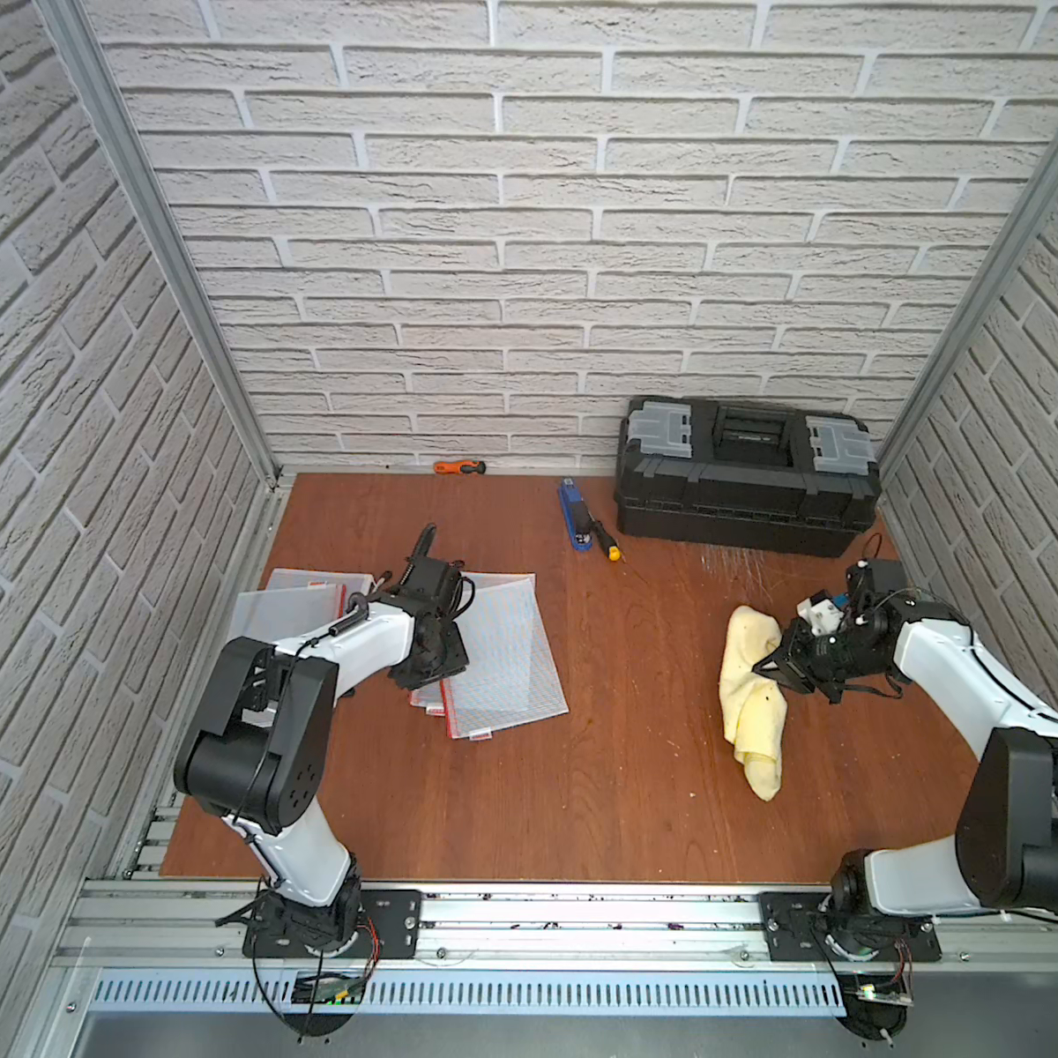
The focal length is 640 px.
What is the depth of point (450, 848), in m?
0.81
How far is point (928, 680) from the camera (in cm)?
59.1
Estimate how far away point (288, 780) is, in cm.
46.8
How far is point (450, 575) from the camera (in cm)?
81.2
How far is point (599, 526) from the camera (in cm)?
113.3
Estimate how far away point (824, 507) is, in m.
1.00
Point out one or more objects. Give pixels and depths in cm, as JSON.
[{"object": "black plastic toolbox", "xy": [779, 484], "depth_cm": 98.7}, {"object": "black yellow screwdriver", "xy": [612, 551], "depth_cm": 108.7}, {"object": "blue tool", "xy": [580, 526], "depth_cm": 109.1}]
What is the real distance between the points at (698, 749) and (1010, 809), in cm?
48.2
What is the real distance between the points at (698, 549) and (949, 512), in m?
0.41
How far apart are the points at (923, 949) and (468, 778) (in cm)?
58.0
